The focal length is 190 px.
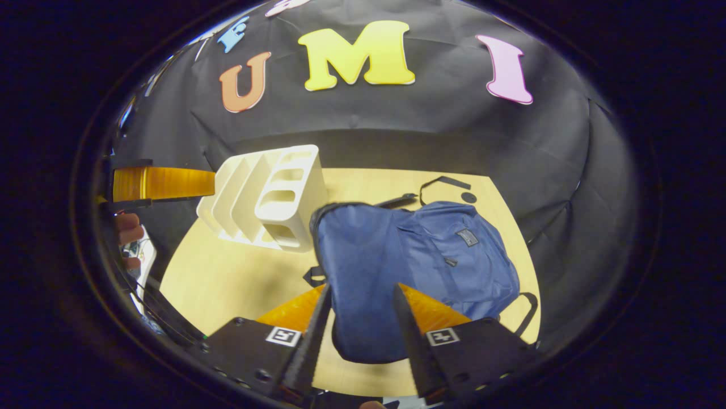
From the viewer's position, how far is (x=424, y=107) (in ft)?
1.453

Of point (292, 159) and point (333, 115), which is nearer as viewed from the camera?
point (292, 159)

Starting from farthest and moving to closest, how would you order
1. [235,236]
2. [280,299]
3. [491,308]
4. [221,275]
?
[235,236], [221,275], [280,299], [491,308]

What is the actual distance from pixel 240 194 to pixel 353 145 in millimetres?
419

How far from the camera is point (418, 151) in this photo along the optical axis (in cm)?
58.4

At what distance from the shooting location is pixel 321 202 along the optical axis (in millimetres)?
510

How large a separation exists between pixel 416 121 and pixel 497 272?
520 mm

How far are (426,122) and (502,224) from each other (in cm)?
42.2

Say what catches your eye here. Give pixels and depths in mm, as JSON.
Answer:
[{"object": "schoolbag", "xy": [454, 255], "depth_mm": 344}, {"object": "bookshelf", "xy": [272, 199], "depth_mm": 404}]

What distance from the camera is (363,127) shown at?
0.543 metres

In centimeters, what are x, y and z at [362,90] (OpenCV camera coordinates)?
(0.8, -46.2, 44.3)

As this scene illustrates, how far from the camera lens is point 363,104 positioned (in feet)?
1.583

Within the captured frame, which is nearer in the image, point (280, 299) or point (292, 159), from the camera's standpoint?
point (280, 299)

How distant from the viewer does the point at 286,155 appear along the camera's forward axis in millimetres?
452

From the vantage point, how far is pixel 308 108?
0.524 meters

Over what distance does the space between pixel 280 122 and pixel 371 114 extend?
1.157 ft

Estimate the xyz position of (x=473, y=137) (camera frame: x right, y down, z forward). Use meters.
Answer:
(0.376, -0.318, 0.476)

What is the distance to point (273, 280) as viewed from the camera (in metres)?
0.408
